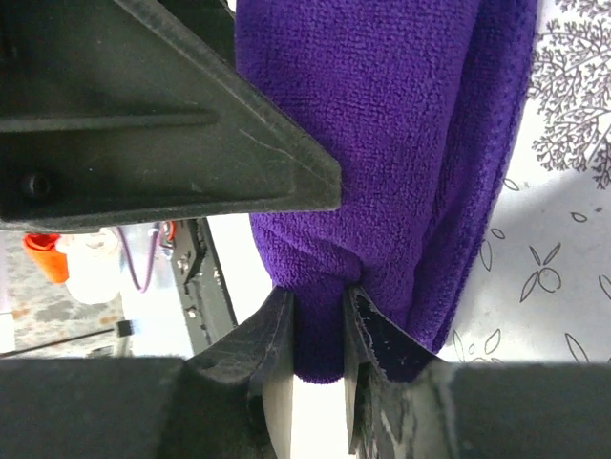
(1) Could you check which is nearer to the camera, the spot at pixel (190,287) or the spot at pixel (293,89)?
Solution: I'd say the spot at pixel (293,89).
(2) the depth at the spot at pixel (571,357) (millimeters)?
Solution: It's about 110 mm away.
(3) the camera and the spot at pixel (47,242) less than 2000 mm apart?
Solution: yes
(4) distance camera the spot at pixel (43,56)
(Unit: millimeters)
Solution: 97 mm from the camera.
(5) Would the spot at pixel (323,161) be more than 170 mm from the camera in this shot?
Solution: no
